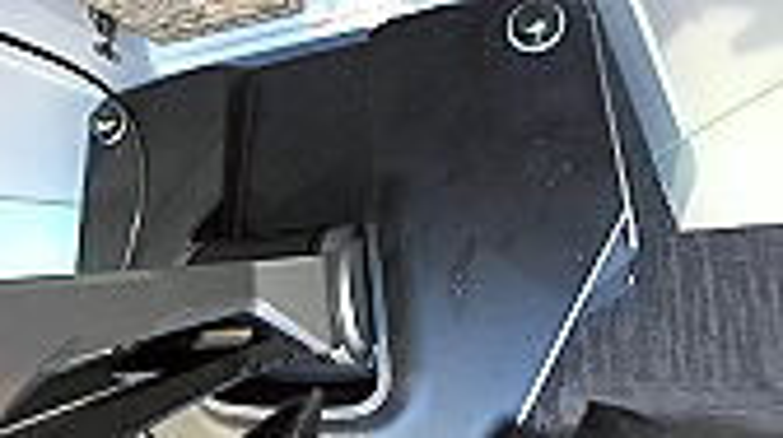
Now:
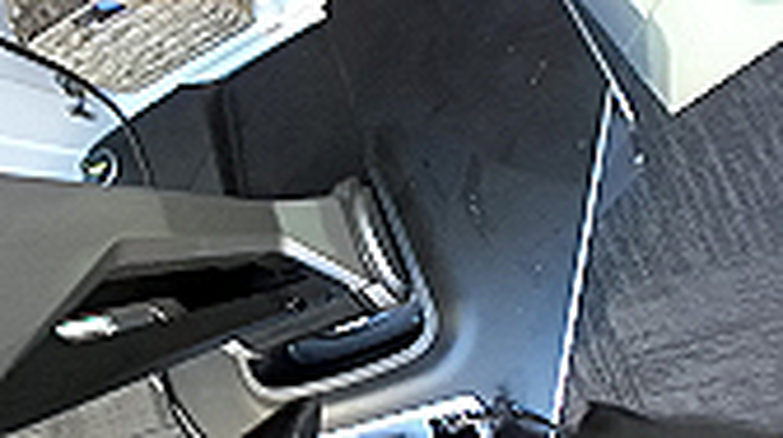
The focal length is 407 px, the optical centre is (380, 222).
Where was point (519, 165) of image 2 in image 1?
[513, 260]
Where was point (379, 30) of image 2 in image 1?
[418, 77]
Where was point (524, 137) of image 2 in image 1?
[526, 234]
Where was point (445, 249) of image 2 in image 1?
[418, 318]
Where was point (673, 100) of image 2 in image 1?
[686, 217]
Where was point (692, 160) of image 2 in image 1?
[686, 278]
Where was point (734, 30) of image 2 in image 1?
[761, 190]
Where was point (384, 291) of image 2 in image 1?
[345, 354]
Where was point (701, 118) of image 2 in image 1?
[708, 240]
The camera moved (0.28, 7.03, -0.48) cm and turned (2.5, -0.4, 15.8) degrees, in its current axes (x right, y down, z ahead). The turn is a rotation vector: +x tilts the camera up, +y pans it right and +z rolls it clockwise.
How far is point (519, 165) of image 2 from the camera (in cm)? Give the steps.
Match in image 1: (513, 260)
Lens distortion: small
Without the rotation = (513, 260) rotated by (-2.5, 0.4, -15.8) degrees = (524, 240)
Disparity in y = 240 - 165 = 75 px
Pixels from centre = 240 - 222 = 18 px
Depth = (focal length * move down - pixels from centre * move ahead) / disparity = (407 * 7.03 - 18 * (-0.48)) / 75 = (2861.21 - (-8.64)) / 75 = 2869.85 / 75 = 38.3 cm
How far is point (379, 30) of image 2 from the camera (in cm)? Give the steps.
Match in image 1: (418, 77)
Lens distortion: small
Without the rotation = (418, 77) rotated by (-2.5, 0.4, -15.8) degrees = (382, 91)
Disparity in y = 91 - 30 = 61 px
Pixels from centre = 91 - 222 = -131 px
Depth = (focal length * move down - pixels from centre * move ahead) / disparity = (407 * 7.03 - (-131) * (-0.48)) / 61 = (2861.21 - 62.88) / 61 = 2798.33 / 61 = 45.9 cm
